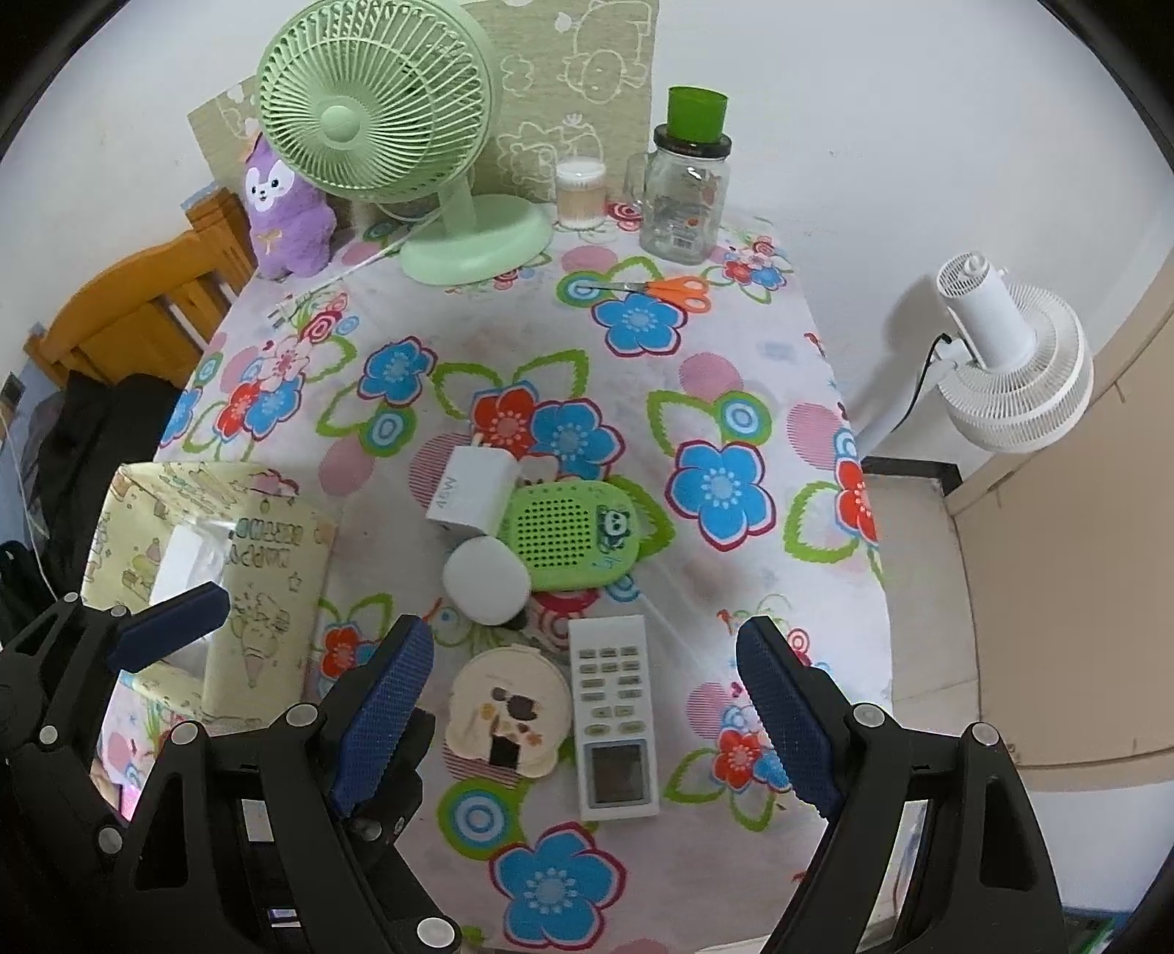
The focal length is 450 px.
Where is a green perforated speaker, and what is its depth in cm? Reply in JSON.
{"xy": [572, 531], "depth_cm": 29.0}
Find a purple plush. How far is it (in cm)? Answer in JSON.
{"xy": [291, 220], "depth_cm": 37.2}
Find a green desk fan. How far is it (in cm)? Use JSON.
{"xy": [393, 140], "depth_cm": 22.7}
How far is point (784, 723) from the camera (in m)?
0.081
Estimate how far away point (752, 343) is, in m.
0.368
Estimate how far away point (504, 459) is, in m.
0.285
